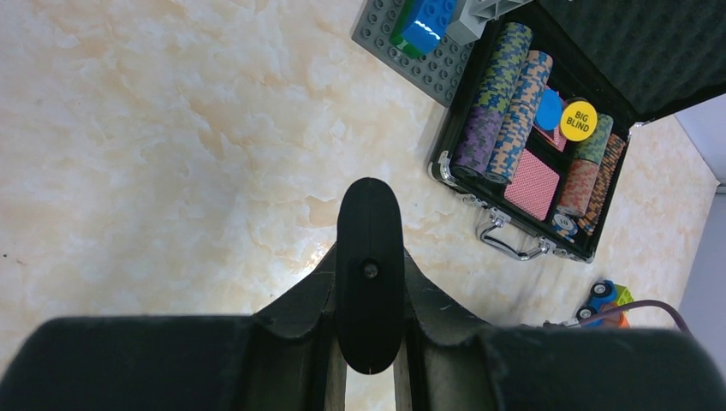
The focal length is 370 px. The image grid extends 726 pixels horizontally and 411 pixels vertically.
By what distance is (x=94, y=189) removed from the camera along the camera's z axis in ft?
0.863

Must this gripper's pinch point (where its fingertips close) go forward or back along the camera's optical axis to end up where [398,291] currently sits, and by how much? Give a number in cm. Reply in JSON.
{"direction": "back", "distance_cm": 7.4}

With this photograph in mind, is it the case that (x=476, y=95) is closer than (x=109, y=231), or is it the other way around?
(x=109, y=231)

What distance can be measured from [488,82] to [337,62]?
162 millimetres

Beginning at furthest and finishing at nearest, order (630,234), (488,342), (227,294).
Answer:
(630,234), (227,294), (488,342)

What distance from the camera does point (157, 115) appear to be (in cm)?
27.9

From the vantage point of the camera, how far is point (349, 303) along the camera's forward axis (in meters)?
0.074

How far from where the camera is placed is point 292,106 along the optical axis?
328mm

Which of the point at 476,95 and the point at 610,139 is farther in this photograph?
the point at 610,139

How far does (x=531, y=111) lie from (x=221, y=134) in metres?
0.323

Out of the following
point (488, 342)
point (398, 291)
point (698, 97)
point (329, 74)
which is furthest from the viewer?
point (698, 97)

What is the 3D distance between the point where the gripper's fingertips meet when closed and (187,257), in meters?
0.208

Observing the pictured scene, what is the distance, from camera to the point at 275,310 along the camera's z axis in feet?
0.281

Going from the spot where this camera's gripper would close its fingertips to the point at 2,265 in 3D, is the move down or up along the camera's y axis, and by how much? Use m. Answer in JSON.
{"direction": "down", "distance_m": 0.021}

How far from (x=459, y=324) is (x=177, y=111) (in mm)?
283

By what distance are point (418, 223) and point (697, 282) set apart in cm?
75.2

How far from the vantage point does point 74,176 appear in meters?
0.257

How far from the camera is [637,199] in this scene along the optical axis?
2.052ft

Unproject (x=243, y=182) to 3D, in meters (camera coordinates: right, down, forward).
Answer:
(-0.106, -0.019, 0.313)

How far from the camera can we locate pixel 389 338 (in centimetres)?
7.3

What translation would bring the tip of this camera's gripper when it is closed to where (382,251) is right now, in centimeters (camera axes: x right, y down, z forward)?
(0.3, -1.0, -7.3)

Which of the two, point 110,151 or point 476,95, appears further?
point 476,95

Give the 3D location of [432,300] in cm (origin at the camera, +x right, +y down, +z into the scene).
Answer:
(1.6, 2.4, 9.5)

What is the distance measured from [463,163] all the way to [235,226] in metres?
0.227

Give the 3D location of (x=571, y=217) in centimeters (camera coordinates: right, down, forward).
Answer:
(27.1, 1.7, 49.3)

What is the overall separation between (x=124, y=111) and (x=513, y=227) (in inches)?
17.02

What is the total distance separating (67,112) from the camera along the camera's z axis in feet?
0.827
